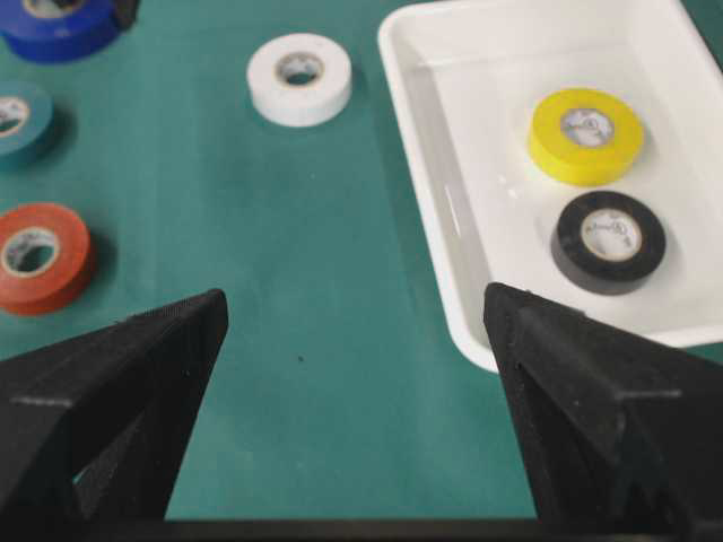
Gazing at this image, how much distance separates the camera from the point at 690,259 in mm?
458

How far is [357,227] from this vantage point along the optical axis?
479 millimetres

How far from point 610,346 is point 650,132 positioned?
0.457 metres

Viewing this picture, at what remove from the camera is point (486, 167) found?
19.59 inches

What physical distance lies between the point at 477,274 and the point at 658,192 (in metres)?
0.138

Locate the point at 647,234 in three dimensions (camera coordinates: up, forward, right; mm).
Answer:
(30, 444, 175)

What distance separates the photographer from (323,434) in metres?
0.410

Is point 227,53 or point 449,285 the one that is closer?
point 449,285

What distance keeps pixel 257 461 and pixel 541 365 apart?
1.025 ft

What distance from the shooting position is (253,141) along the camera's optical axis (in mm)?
518

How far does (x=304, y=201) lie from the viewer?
1.607 feet

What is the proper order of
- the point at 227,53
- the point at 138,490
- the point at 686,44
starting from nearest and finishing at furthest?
the point at 138,490 < the point at 686,44 < the point at 227,53

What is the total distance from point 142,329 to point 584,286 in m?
0.370

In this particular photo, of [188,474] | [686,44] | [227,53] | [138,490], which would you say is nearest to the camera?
[138,490]

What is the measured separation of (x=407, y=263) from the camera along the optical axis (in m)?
0.464

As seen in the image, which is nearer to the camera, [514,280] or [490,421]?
[490,421]

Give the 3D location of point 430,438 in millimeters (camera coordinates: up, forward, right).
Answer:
(-86, 407, 40)

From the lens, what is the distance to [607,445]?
0.294 ft

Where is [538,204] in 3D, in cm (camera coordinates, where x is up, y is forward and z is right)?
(5.2, 48.1, 11.8)

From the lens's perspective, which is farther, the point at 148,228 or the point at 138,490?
the point at 148,228

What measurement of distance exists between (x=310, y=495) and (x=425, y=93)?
29.8 cm

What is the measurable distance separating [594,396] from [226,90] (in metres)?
0.494

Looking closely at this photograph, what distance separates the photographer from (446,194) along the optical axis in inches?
19.13
